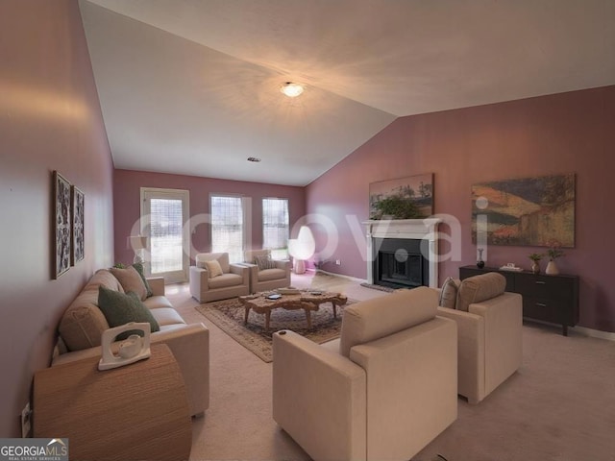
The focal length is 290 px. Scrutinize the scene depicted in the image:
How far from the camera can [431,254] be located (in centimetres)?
526

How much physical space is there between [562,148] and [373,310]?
13.1 ft

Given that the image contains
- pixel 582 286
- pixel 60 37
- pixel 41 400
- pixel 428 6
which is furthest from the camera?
pixel 582 286

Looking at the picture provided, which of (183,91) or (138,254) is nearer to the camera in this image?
(183,91)

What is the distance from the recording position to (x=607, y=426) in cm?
194

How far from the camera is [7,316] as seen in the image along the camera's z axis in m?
1.12

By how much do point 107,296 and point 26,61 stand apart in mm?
1422

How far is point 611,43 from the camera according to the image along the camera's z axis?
2.58 metres

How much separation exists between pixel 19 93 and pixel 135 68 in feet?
8.77

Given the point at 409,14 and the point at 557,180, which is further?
the point at 557,180

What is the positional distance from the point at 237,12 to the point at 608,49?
11.2ft

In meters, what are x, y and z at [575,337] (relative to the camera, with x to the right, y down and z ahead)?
(3.25, 1.30, 3.49)

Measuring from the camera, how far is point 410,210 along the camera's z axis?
218 inches

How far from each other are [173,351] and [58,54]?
6.80 feet

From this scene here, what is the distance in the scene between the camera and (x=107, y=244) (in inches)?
185

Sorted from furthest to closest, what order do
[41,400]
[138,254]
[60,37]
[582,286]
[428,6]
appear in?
[138,254]
[582,286]
[428,6]
[60,37]
[41,400]

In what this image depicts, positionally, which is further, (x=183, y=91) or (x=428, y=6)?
(x=183, y=91)

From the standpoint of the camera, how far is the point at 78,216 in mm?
2389

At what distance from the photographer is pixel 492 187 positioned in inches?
175

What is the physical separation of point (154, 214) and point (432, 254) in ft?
19.1

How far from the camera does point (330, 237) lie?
7.62m

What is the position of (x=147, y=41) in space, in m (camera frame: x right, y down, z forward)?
(-1.70, -2.01, 3.06)

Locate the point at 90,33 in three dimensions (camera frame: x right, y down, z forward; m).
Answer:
(-2.17, -1.98, 2.88)
